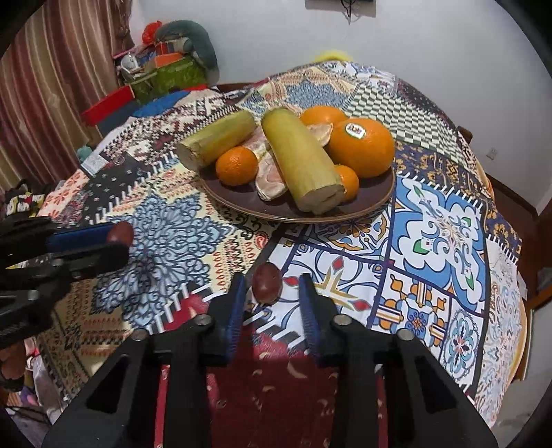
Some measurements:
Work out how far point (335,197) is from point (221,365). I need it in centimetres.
They're about 12 centimetres apart.

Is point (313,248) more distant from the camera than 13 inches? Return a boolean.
False

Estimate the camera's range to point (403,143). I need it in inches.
The camera is 10 inches from point (403,143).

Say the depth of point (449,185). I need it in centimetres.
About 18 centimetres.

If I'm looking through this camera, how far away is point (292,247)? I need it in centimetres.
Approximately 16 centimetres.

